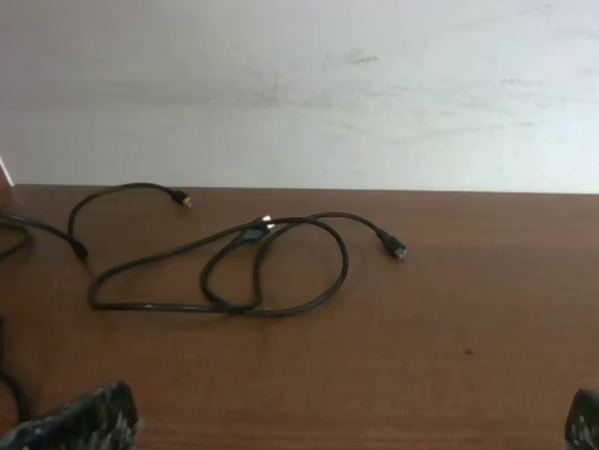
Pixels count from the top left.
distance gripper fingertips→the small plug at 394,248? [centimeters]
38.6 centimetres
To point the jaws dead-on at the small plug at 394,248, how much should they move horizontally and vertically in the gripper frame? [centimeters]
right by 3.5 centimetres, down by 13.6 centimetres
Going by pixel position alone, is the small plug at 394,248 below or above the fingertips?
above
